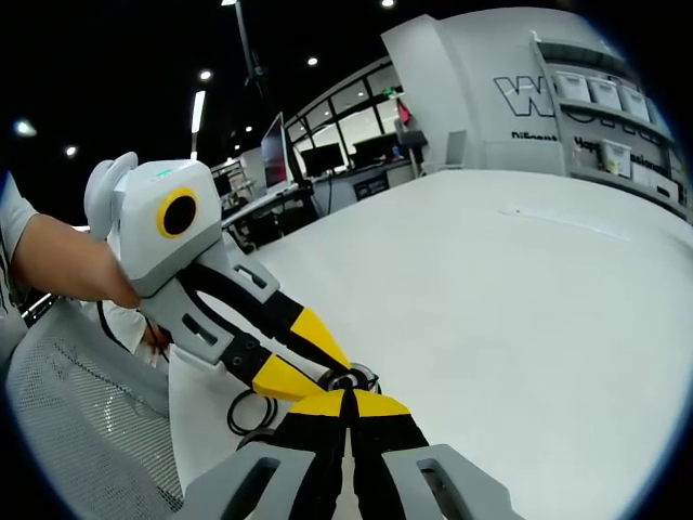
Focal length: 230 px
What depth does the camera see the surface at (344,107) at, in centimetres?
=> 322.8 cm
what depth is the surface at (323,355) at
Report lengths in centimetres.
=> 13.8 cm
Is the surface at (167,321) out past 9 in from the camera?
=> no
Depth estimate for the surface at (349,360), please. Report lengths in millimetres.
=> 176 mm
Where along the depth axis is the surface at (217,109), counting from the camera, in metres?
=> 2.403 m
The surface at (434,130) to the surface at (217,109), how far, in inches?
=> 124.3 in
